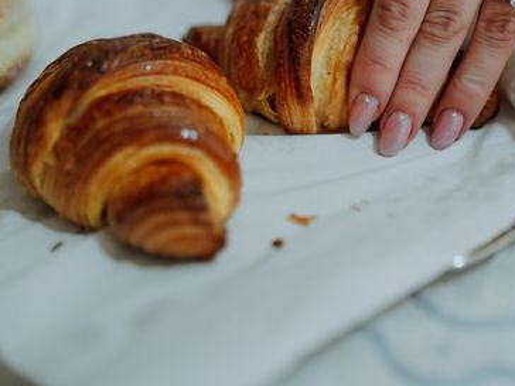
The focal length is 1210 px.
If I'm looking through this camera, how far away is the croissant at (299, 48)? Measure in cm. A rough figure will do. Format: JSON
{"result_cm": 45}
